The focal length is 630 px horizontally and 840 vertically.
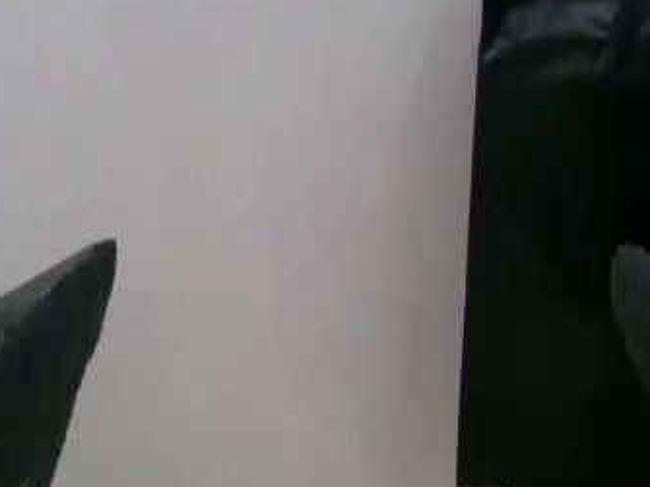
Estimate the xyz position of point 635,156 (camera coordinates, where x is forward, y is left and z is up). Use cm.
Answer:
(40.3, -19.7, 4.1)

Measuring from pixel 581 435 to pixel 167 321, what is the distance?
12.74 inches

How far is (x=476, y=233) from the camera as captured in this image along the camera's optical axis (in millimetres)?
423

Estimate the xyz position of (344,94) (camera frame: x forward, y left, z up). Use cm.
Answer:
(47.1, -1.5, 8.3)

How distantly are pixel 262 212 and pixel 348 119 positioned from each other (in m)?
0.09

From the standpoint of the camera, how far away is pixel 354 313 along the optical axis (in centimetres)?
50.8

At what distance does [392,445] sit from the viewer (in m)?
0.53

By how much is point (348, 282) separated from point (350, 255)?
17 millimetres

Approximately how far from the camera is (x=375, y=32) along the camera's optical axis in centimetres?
46.1

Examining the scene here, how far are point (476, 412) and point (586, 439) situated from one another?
8.0 cm

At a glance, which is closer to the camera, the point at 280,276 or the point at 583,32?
the point at 583,32

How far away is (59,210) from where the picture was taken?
0.50 metres

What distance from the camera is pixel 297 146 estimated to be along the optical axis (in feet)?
1.58

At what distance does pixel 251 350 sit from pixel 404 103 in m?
0.19

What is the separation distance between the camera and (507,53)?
1.297 ft

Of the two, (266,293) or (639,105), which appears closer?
(639,105)

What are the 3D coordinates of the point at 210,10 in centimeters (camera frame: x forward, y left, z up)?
(46.1, 8.3, 12.7)

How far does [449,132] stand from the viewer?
18.71 inches

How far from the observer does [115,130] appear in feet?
1.58

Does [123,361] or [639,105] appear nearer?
[639,105]

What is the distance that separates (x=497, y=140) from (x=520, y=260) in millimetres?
64
